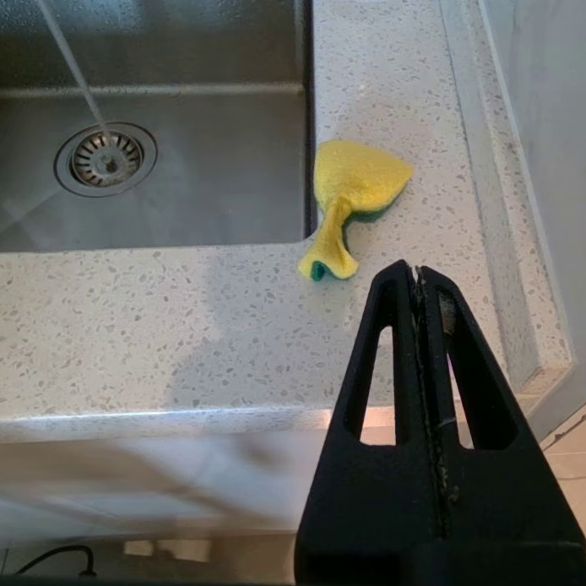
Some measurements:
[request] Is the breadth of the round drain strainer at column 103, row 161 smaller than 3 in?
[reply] No.
